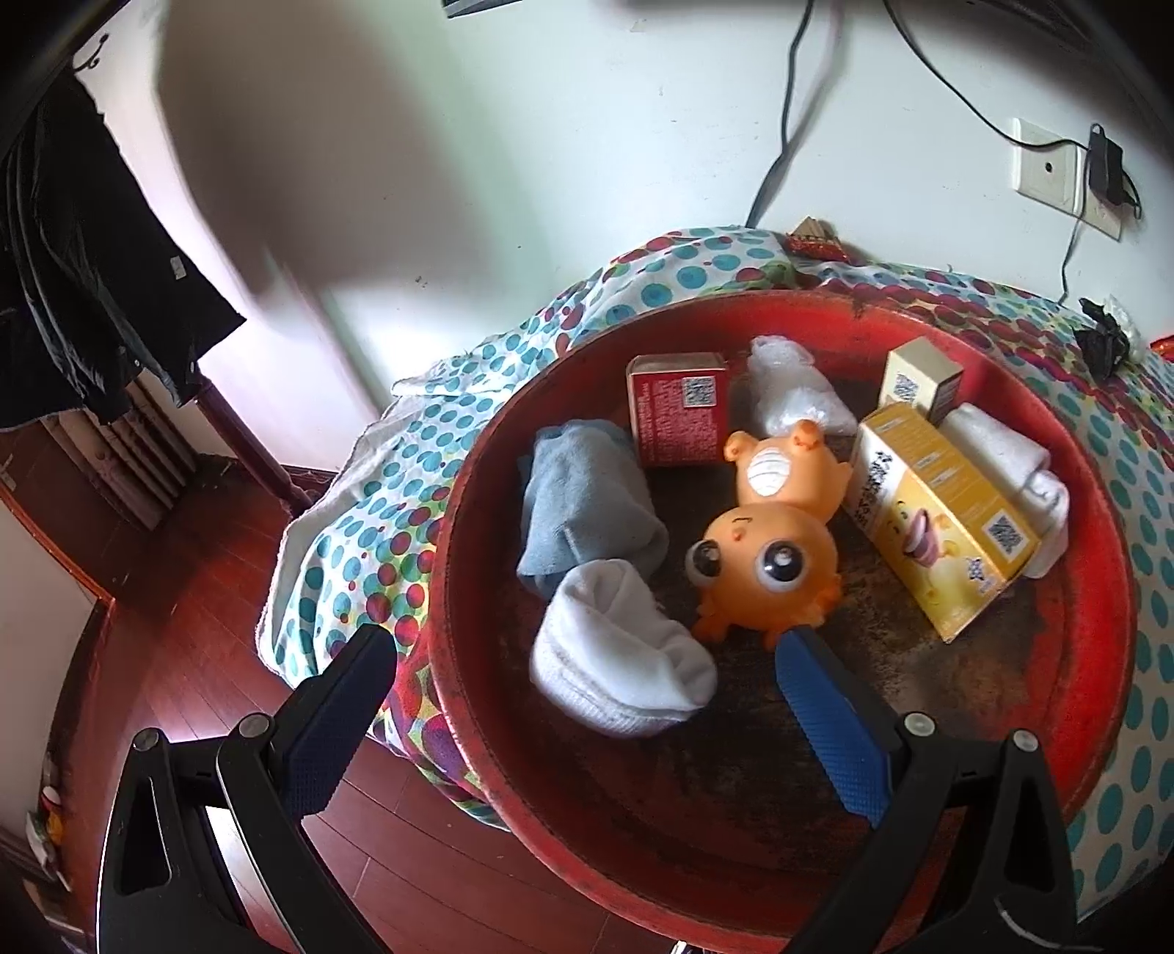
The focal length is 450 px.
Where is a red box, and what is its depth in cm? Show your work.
Location: (679, 412)
Edges: (630, 411), (726, 406)
Apparent size = √((726 − 630)² + (411 − 406)²) = 96 px
Physical size ≈ 4.2 cm
Distance from the camera = focal length × physical size ÷ apparent size = 450 × 4.2 ÷ 96 = 19.7 cm
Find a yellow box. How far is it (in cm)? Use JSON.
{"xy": [935, 518], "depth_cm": 12.5}
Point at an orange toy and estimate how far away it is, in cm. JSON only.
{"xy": [764, 561], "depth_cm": 13.2}
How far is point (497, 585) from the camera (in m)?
0.20
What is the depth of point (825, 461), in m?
0.15
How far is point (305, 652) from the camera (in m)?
0.35
